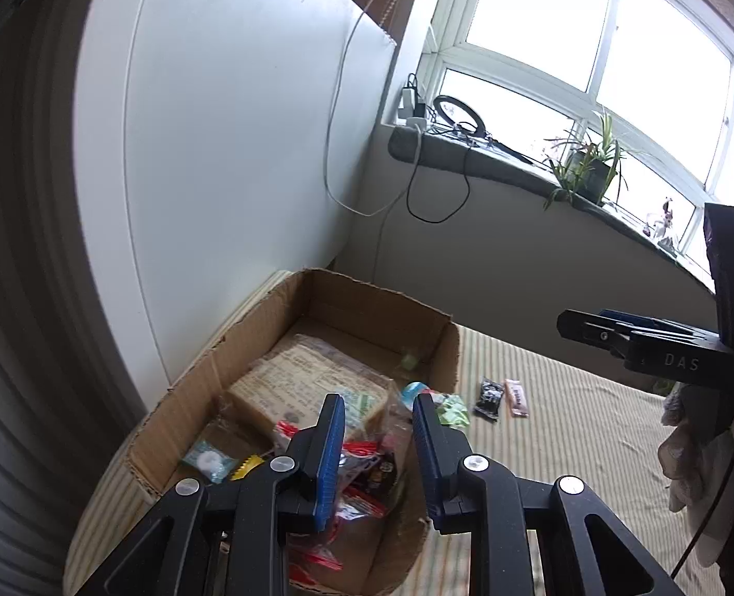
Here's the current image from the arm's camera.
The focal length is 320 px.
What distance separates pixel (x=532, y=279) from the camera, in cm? 71.1 centimeters
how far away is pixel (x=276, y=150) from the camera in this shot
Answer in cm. 31.8 centimeters
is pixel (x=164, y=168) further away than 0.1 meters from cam yes
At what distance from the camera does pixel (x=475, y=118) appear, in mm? 1045 millimeters
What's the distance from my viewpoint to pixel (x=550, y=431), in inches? 11.1 inches
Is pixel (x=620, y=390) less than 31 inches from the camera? yes
